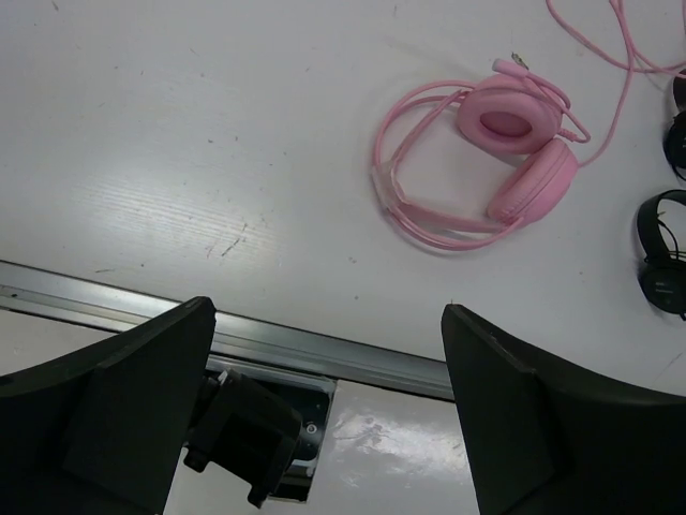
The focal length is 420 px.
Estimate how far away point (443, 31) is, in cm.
49.8
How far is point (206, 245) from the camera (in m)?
0.415
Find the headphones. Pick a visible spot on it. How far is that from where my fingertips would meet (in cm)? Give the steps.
Where the fingertips would meet: pixel (325, 308), depth ≈ 14.9 cm
Headphones: pixel (510, 113), depth ≈ 42.6 cm
Ahead = object depth - fingertip depth = 42.6 - 14.9 = 27.7 cm
Right of the fingertips ≈ 17.7 cm
Down from the fingertips ≈ -16.8 cm
Total distance = √(ahead² + right² + down²) = √(27.7² + 17.7² + (-16.8)²) = 36.9 cm
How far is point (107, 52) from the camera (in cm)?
39.9
